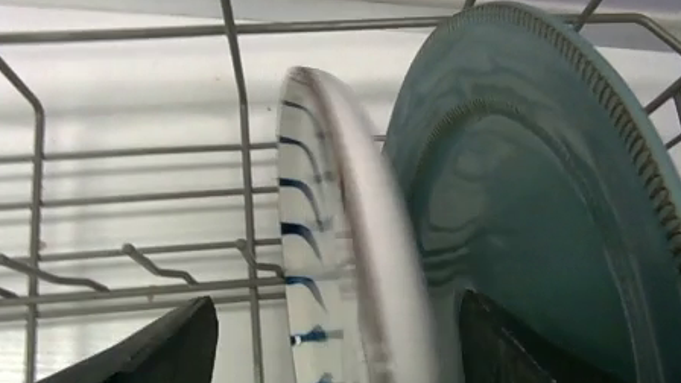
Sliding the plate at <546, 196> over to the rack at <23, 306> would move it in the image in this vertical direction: down.
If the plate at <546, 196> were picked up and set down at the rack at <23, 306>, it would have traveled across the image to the left.
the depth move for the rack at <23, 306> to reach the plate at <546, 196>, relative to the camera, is closer
